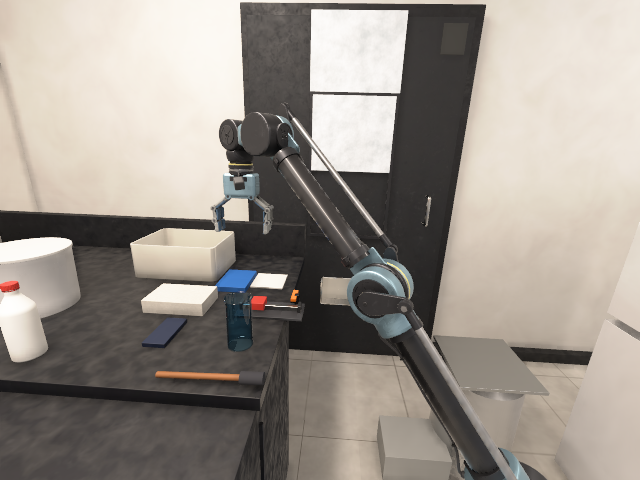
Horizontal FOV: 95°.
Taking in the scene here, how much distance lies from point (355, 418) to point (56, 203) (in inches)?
98.93

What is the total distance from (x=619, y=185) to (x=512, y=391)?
5.301 ft

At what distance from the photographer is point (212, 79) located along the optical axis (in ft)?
6.023

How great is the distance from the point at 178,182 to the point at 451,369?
197.9cm

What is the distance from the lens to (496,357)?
4.623 feet

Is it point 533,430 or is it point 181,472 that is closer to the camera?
point 181,472

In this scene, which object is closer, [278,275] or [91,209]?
[278,275]

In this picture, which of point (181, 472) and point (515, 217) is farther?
point (515, 217)

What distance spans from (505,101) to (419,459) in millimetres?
1993

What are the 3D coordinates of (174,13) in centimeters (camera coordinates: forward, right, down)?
(174.4, -85.9, -133.7)

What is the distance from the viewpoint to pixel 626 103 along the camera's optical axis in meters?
1.742

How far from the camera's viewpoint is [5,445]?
0.625 metres

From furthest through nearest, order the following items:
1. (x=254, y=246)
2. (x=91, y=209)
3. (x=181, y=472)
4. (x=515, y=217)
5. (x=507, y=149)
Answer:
(x=91, y=209), (x=515, y=217), (x=507, y=149), (x=254, y=246), (x=181, y=472)

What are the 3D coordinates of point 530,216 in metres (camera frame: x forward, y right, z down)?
(1.966, 1.401, -0.156)

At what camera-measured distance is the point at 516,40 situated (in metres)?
1.683

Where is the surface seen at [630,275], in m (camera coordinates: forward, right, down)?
(1.167, 1.226, 0.140)

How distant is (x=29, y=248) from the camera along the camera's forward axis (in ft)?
3.366

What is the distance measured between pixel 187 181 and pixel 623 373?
8.104 feet

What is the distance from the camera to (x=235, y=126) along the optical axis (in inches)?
27.84

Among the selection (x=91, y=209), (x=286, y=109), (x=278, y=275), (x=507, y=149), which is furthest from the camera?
(x=91, y=209)

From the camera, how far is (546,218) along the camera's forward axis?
196.3cm

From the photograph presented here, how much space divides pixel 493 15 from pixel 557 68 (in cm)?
48.6

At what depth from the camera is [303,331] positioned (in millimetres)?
2218
